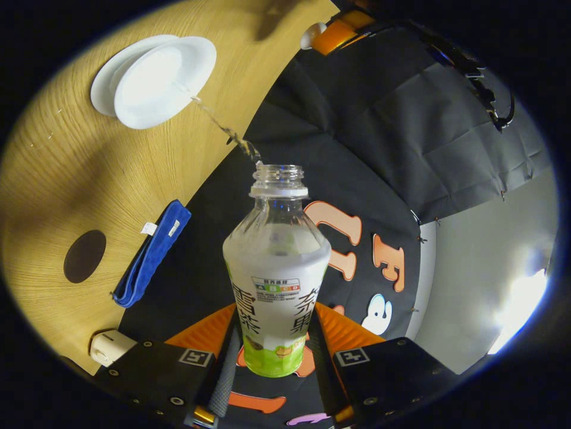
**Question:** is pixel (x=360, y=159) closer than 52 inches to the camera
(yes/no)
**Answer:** Yes

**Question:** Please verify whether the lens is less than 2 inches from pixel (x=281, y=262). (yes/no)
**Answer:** No

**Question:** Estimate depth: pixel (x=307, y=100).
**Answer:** 28.6 inches

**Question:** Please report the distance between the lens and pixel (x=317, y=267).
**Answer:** 3.2 inches

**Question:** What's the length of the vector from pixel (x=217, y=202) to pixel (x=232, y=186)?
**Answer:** 3.2 inches

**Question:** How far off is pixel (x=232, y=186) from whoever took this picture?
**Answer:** 23.8 inches

